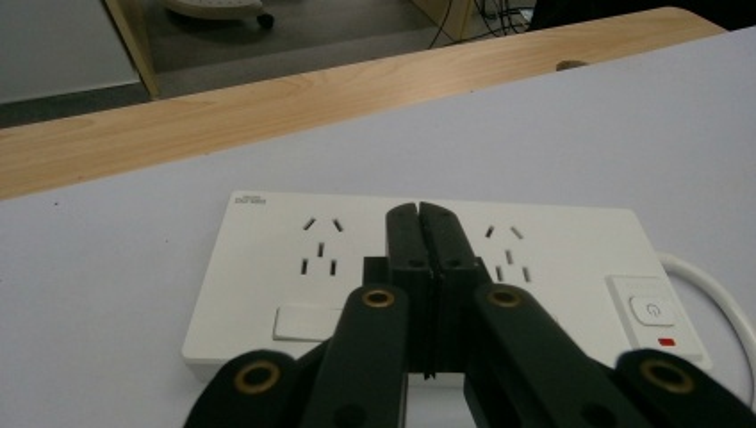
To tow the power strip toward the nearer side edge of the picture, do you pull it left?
No
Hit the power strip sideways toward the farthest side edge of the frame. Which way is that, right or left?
Left
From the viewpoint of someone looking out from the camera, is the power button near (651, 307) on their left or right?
Right
